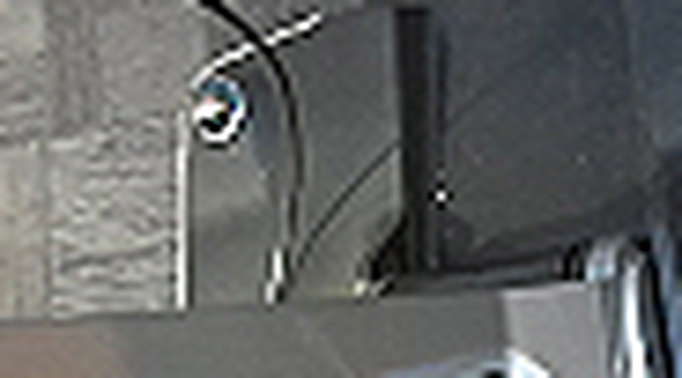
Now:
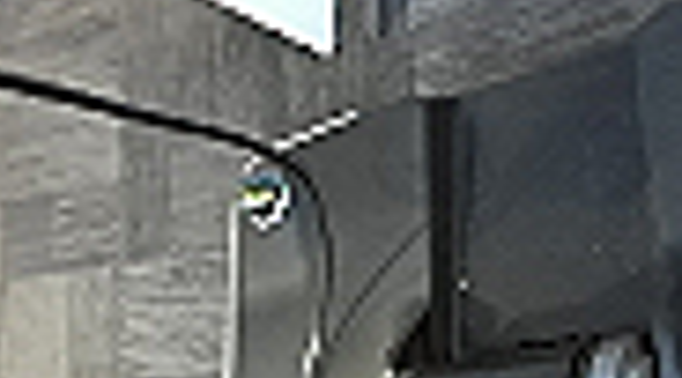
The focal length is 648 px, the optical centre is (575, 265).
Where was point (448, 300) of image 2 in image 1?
[424, 211]
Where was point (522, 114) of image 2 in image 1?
[499, 21]
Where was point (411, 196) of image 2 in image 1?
[381, 108]
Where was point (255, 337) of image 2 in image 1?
[208, 256]
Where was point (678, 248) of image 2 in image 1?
[670, 151]
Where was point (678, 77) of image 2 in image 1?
out of view
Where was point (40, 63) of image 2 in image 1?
out of view
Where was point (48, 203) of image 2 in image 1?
out of view
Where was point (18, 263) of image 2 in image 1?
out of view
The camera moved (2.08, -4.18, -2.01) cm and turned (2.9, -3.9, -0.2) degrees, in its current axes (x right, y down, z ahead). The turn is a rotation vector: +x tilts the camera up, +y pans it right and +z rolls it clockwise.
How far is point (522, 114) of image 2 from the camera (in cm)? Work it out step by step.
Match in image 1: (499, 21)
Lens distortion: small
With the camera's turn undone = (499, 21) rotated by (-2.9, 3.9, 0.2) degrees = (545, 59)
Disparity in y = 59 − 114 = -55 px
Pixels from centre = 59 − 265 = -206 px
Depth = (focal length × move down − pixels from centre × move ahead) ÷ disparity = (648 × (-4.18) − (-206) × (-2.01)) ÷ (-55) = (-2708.64 − 414.06) ÷ (-55) = -3122.7 ÷ (-55) = 56.8 cm
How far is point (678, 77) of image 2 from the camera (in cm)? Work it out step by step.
Match in image 1: out of view, so can't triangulate
Depth ≈ 46.2 cm
